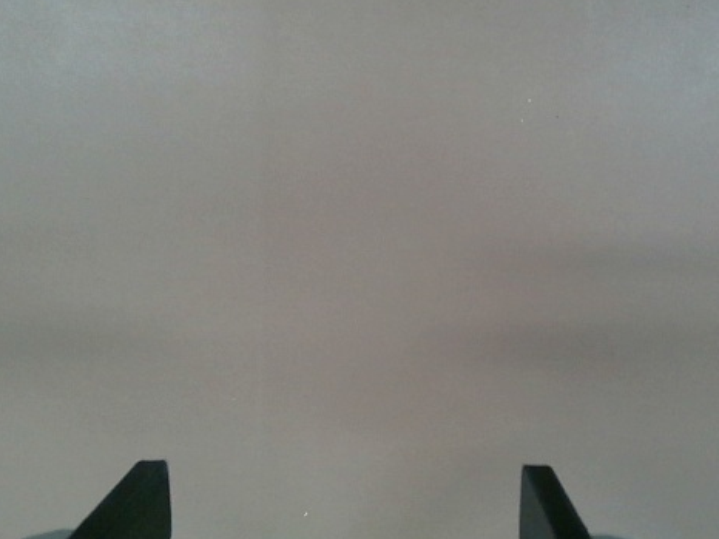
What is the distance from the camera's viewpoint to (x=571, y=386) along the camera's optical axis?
62.2 centimetres

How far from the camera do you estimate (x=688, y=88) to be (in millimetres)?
542

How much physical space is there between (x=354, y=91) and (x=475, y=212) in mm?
163

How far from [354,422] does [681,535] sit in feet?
1.32

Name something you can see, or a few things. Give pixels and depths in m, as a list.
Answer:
- table (344, 538): 0.674 m

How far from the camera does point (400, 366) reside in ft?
2.03

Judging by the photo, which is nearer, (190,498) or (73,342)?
(73,342)

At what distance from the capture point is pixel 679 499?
2.152 feet

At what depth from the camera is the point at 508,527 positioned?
66.8cm

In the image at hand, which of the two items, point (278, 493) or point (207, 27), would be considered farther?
point (278, 493)

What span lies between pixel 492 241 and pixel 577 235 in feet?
0.28

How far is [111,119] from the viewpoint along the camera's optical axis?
56.1cm

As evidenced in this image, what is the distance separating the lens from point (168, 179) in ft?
1.88

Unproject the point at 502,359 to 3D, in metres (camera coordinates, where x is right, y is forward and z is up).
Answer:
(0.149, 0.615, -0.093)

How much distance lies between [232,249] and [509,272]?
0.903ft

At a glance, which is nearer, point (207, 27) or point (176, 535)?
point (207, 27)

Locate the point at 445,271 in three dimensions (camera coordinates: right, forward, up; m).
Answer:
(0.086, 0.592, -0.001)

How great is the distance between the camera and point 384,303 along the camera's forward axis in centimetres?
60.2
